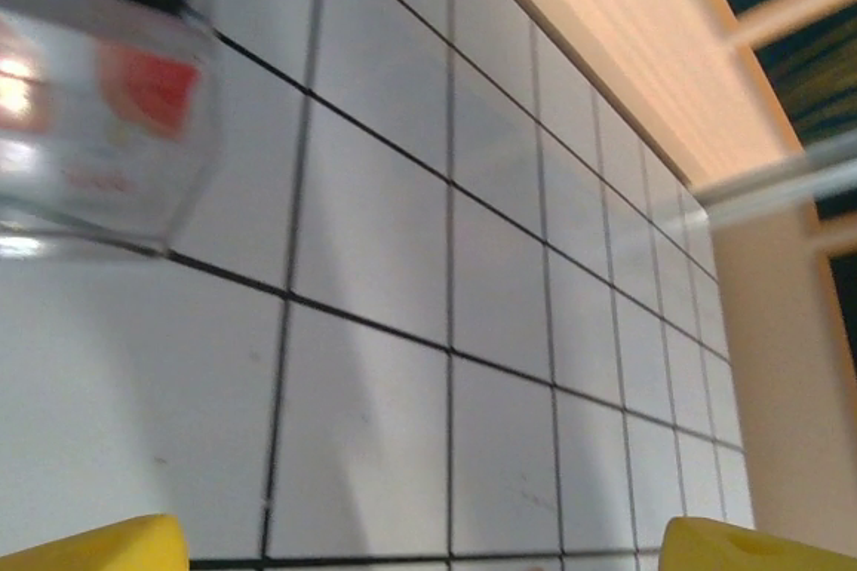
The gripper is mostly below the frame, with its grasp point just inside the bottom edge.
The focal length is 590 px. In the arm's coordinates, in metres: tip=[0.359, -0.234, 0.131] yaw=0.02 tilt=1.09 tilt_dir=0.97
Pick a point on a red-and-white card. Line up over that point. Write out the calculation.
Red-and-white card: pixel (61, 106)
Spot straight below the gripper: (112, 541)
Error right in the image: about -0.047 m
Error up in the image: about 0.101 m
Image right, in the arm's axes = (cos(yaw), sin(yaw)) = (cos(0.02), sin(0.02)) = (1.000, 0.020)
Image up, in the arm's axes = (-sin(yaw), cos(yaw)) = (-0.020, 1.000)
Move = error right * image right + error up * image up = -0.047 * (1.000, 0.020) + 0.101 * (-0.020, 1.000) = (-0.049, 0.100) m
New position = tip + move = (0.359, -0.234) + (-0.049, 0.100) = (0.310, -0.134) m
Distance to move = sqrt((-0.049)^2 + 0.100^2) = 0.111 m
Already lined up (within 0.02 m)? 0.111 >= 0.02, so no
